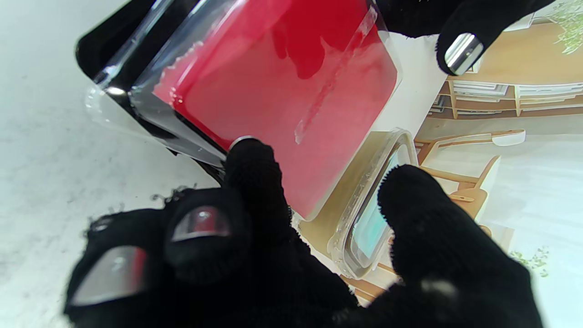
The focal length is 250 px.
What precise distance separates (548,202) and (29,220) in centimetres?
55.9

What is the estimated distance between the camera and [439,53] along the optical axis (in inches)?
4.43

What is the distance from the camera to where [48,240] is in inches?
4.80

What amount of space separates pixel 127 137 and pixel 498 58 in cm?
81.7

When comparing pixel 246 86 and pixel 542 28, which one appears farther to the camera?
pixel 542 28

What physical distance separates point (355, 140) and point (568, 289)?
366mm

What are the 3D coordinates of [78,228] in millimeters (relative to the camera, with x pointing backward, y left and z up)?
(-130, 108, -32)

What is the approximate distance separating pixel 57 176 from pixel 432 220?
6.23 inches

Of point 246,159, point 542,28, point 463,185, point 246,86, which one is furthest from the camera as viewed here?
point 542,28

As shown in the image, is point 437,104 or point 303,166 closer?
point 303,166

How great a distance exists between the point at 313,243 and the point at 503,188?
0.372m

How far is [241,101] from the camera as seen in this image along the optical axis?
0.099m

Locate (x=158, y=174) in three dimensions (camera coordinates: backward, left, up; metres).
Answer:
(-0.154, 0.077, -0.004)

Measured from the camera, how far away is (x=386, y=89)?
16.2 cm

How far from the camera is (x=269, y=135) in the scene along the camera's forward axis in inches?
4.47

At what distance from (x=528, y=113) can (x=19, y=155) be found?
0.726m

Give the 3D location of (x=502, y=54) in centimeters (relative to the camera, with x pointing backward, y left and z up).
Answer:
(-60.6, -54.2, 27.9)

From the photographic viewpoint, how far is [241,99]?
0.099 meters

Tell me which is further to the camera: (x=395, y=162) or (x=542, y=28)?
(x=542, y=28)

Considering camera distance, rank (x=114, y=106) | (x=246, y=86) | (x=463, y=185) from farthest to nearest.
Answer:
(x=463, y=185), (x=114, y=106), (x=246, y=86)

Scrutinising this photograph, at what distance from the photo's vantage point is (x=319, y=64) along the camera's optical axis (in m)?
0.123

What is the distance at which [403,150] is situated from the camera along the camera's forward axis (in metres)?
0.282

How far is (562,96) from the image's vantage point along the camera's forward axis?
0.471 m
